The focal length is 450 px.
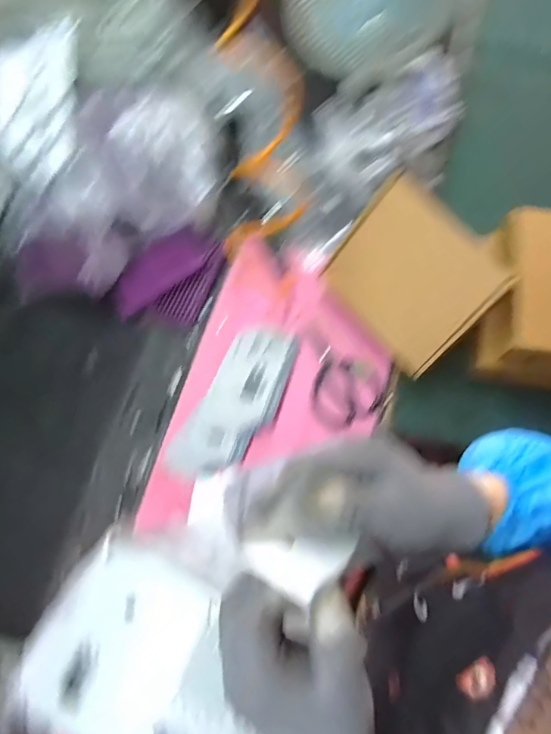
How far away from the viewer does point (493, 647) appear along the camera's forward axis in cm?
22.3

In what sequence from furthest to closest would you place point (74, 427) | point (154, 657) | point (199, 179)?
point (199, 179)
point (74, 427)
point (154, 657)

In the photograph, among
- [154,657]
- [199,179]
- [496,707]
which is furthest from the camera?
[199,179]

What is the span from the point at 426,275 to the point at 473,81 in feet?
2.713

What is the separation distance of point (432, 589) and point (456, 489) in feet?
0.304

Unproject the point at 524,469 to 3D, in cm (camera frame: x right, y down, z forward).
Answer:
(18.2, 7.5, 30.8)

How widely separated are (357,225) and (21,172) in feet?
1.550

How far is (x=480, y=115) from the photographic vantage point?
1191 mm

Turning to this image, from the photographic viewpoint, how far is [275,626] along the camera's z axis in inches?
8.95

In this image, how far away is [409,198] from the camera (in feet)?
2.003

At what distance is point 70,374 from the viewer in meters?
0.685

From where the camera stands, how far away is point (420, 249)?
61.9 cm

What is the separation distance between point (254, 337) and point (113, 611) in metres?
0.423

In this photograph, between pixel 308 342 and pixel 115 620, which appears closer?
pixel 115 620

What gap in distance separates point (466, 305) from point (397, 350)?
110 mm

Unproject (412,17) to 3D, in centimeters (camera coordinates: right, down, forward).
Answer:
(20.2, -50.4, 69.8)

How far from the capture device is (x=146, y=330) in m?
0.716

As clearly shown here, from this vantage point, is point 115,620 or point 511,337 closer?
point 115,620

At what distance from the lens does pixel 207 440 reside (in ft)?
2.089

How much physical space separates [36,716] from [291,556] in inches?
12.18

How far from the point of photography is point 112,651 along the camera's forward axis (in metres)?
0.380

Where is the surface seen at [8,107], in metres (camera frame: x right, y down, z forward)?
(-0.361, -0.351, 0.693)

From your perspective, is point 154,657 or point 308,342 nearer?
point 154,657
